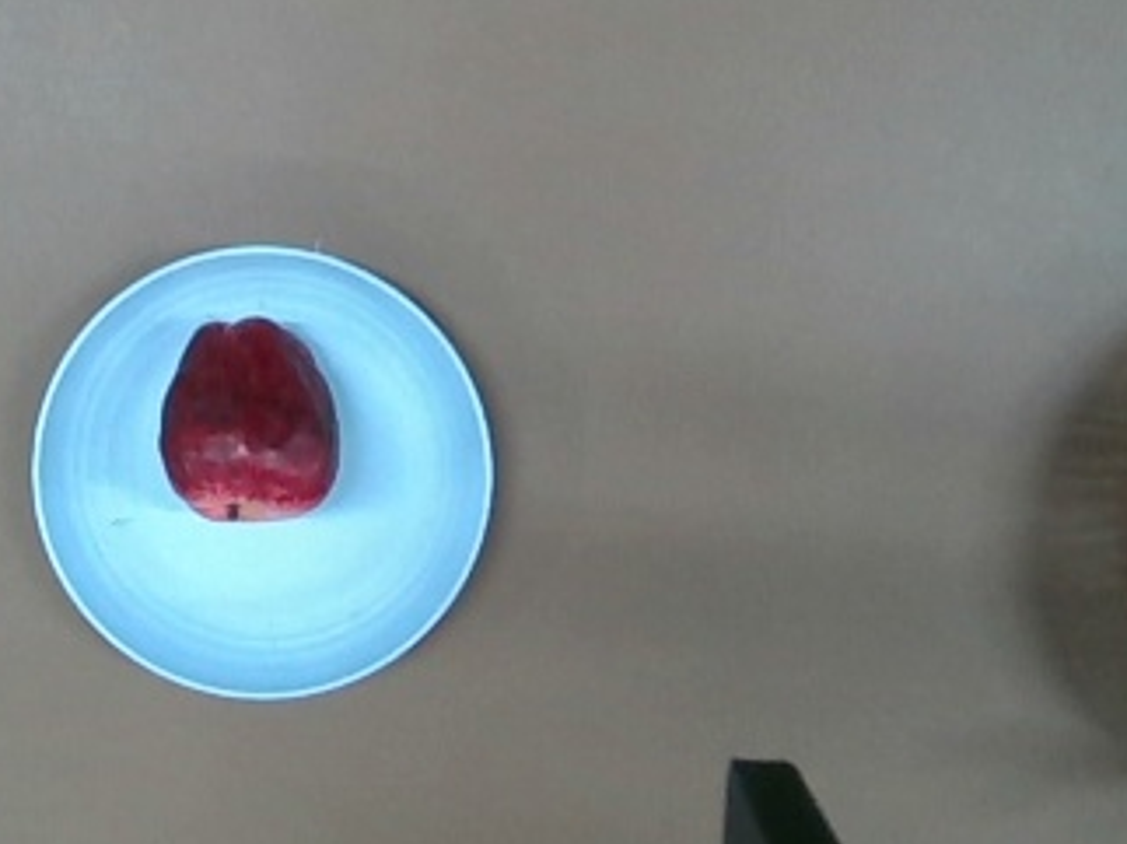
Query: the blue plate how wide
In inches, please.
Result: ~7.8 inches
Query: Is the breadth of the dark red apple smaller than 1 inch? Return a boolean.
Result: false
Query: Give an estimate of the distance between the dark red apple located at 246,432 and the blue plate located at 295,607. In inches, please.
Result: ~4.4 inches
